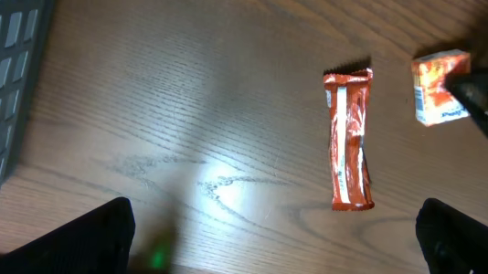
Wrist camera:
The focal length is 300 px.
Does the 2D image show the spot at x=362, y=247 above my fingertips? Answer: no
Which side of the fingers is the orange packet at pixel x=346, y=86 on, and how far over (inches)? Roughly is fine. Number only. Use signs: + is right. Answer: 3
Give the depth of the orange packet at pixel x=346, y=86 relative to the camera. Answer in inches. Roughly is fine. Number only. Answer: 12
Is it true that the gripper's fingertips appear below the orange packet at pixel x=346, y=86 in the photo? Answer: yes
